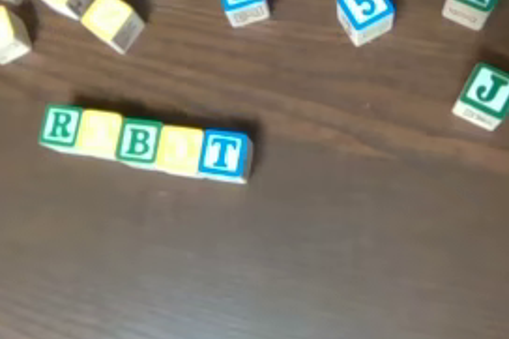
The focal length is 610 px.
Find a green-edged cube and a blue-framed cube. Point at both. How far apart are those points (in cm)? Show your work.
Green-edged cube: at (491, 90), depth ~ 38.7 cm
Blue-framed cube: at (365, 6), depth ~ 41.4 cm
Difference in the image plane ~ 9.5 cm
Depth difference = 41.4 - 38.7 = 2.7 cm
Distance = sqrt(difference in the image plane**2 + depth difference**2) = sqrt(9.5**2 + 2.7**2) = 9.9 cm
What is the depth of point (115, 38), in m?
0.449
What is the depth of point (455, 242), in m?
0.400
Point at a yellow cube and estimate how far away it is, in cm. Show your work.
Position in the image: (100, 130)
Edges: (94, 156), (103, 110)
Apparent size = sqrt((103 - 94)**2 + (156 - 110)**2) = 47 px
Physical size ~ 3.3 cm
Distance from the camera = focal length * physical size / apparent size = 610 * 3.3 / 47 = 42.8 cm
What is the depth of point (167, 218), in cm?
43.9
